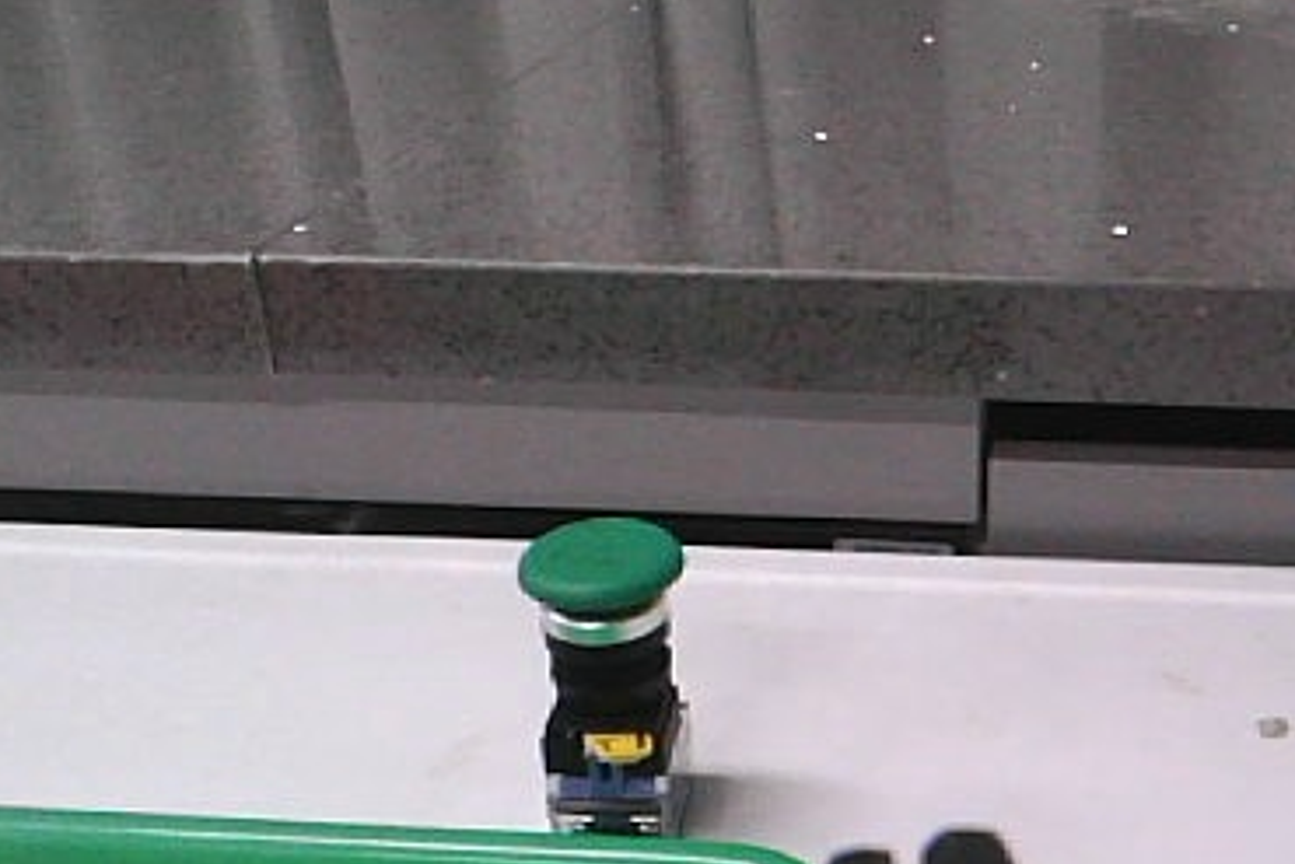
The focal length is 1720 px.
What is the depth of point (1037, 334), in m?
0.51
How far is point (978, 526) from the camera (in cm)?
56.6
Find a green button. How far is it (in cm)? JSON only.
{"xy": [586, 568], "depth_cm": 39.4}
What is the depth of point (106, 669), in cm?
50.4
